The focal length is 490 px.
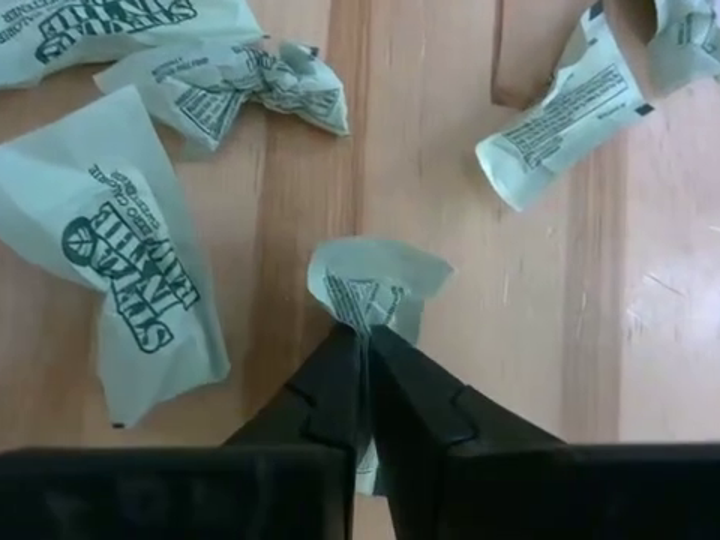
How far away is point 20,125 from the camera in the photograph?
0.307 ft

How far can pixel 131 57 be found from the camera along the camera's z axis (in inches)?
3.73

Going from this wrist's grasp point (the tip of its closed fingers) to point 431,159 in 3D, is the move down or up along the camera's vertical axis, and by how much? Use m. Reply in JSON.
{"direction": "up", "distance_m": 0.045}

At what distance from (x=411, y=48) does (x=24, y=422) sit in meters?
0.119

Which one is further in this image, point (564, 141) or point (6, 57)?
point (564, 141)

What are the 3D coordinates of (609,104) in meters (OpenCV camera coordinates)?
(0.065, -0.044, 0.133)

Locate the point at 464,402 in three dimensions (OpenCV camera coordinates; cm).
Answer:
(1.5, 1.9, 7.2)

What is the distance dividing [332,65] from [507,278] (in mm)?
67

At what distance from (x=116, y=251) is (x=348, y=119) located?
0.197 feet

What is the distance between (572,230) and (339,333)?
73mm

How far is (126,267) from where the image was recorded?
0.089m

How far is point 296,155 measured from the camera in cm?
11.1

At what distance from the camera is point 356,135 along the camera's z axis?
0.116 m

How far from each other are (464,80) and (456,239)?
0.134ft

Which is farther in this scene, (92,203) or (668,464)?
(92,203)

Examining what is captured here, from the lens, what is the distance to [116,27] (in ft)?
0.317

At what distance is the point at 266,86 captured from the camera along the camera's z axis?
0.325 ft

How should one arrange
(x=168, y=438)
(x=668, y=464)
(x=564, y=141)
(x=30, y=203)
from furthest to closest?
(x=564, y=141) > (x=168, y=438) > (x=30, y=203) > (x=668, y=464)

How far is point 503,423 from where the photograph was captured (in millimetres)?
67

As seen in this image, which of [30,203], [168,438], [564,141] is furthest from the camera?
[564,141]

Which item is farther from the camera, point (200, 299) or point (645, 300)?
point (645, 300)

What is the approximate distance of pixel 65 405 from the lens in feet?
0.306

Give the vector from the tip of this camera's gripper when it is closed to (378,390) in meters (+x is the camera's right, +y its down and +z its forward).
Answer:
(0.001, 0.005, -0.017)

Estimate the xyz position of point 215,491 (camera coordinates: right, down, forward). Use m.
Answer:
(-0.011, 0.016, 0.035)

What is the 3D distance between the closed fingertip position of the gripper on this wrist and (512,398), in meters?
0.040

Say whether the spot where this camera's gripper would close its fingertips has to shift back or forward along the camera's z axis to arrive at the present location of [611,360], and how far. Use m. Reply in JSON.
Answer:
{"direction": "forward", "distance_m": 0.025}

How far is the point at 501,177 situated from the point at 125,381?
9.4cm
